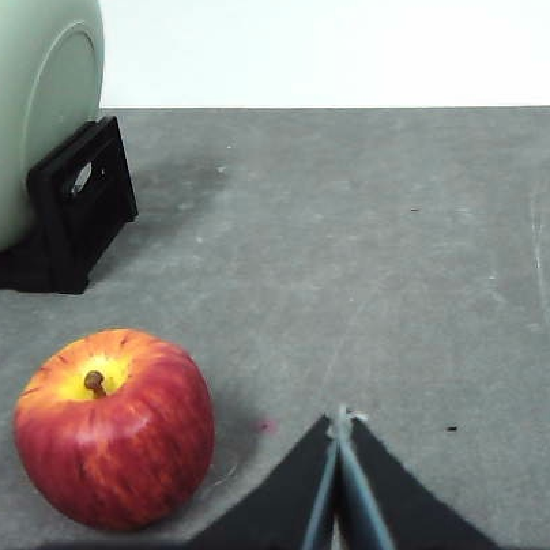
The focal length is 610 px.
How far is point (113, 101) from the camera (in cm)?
71.2
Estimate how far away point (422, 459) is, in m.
0.274
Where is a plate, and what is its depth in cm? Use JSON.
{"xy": [18, 86], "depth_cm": 31.8}
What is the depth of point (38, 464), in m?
0.211
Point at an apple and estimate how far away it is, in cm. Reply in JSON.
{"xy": [115, 414], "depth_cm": 21.3}
